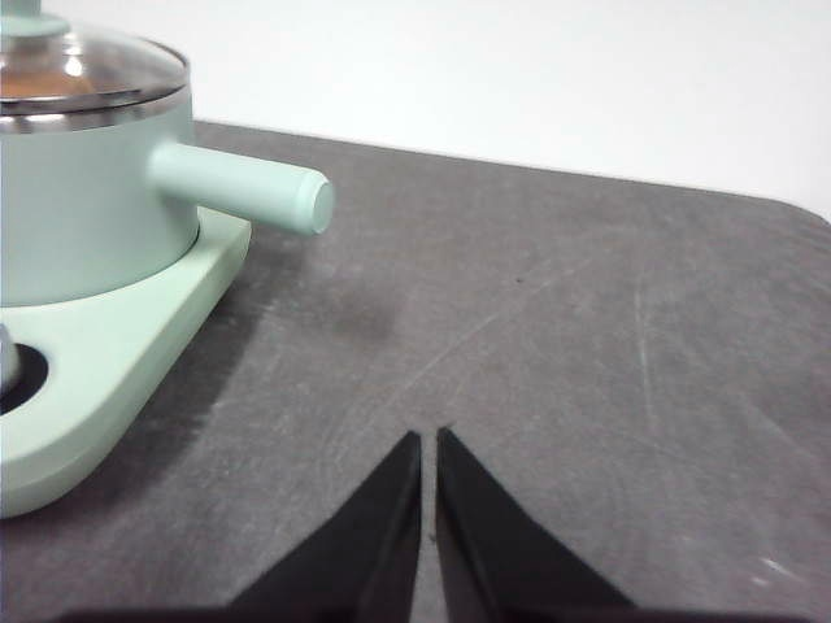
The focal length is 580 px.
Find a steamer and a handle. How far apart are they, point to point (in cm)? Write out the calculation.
Steamer: pixel (78, 196), depth ≈ 25.6 cm
Handle: pixel (248, 188), depth ≈ 26.8 cm
Offset in the image plane ≈ 7.0 cm
Depth offset = 26.8 - 25.6 = 1.2 cm
Distance = sqrt(offset in the image plane^2 + depth offset^2) = sqrt(7.0^2 + 1.2^2) = 7.1 cm
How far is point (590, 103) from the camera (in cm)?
67.2
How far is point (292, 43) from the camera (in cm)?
66.5
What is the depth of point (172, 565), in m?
0.230
